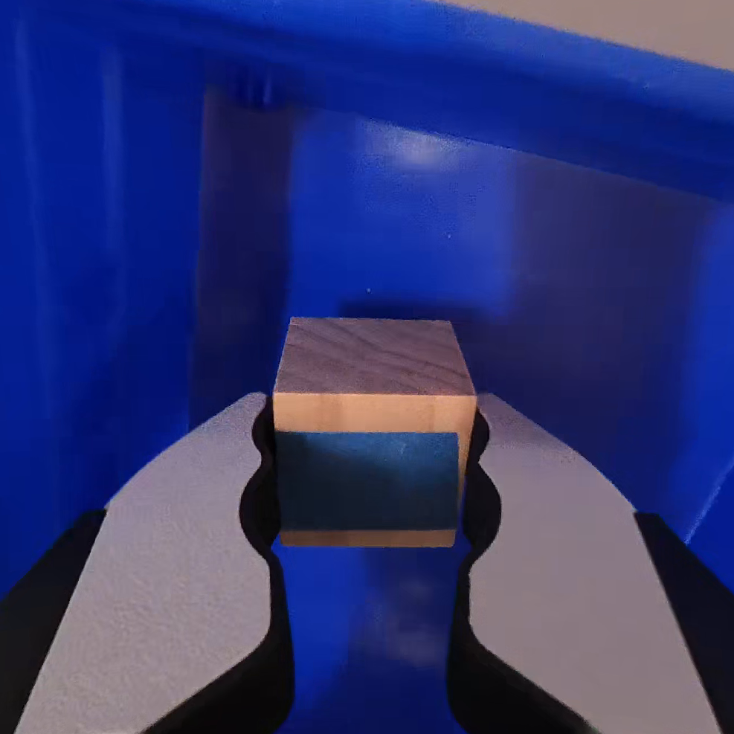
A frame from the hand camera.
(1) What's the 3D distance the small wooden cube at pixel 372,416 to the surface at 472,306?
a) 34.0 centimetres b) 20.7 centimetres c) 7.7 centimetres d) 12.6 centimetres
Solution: c) 7.7 centimetres
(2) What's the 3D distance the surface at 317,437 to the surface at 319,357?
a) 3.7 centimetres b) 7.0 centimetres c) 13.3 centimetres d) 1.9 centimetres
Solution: d) 1.9 centimetres
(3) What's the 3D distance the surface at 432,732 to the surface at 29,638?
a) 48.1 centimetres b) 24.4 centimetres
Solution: b) 24.4 centimetres
